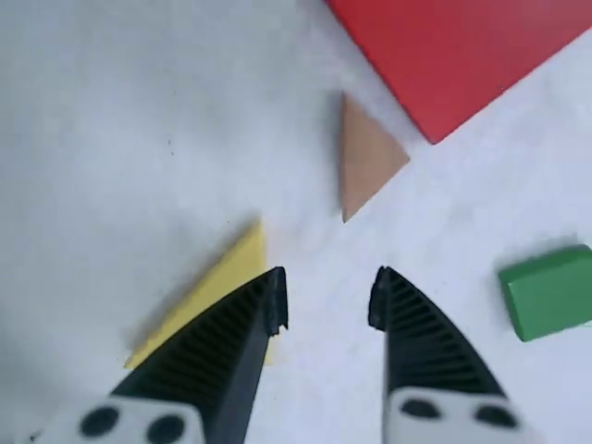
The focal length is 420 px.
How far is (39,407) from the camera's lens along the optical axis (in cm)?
21.6

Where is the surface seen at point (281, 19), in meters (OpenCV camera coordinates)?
(-0.003, -0.064, 0.138)

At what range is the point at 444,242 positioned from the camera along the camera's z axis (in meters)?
0.175

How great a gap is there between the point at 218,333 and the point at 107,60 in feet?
0.336

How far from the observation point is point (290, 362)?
20.2 centimetres

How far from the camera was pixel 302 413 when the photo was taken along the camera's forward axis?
219 millimetres

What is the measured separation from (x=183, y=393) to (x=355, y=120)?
0.350ft

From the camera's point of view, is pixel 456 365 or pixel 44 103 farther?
pixel 44 103

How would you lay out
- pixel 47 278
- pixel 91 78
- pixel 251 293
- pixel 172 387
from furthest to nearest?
pixel 47 278
pixel 91 78
pixel 251 293
pixel 172 387

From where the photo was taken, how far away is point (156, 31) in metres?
0.140

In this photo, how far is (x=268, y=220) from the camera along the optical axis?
17.0cm

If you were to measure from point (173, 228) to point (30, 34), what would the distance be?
83mm

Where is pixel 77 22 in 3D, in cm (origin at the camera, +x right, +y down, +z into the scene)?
(-7.0, -6.4, 13.9)

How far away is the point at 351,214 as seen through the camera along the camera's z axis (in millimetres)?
166

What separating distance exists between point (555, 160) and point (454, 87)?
0.052 m

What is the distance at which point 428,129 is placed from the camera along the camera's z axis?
0.149 m

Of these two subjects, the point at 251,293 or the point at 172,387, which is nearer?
the point at 172,387

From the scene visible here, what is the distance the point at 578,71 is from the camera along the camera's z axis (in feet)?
0.476

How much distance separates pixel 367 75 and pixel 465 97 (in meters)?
0.034

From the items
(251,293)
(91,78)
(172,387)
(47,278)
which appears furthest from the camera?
(47,278)

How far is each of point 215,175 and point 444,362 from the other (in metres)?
0.105

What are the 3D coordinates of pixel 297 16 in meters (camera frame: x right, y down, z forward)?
(0.002, -0.065, 0.138)

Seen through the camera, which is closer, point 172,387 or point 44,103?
point 172,387
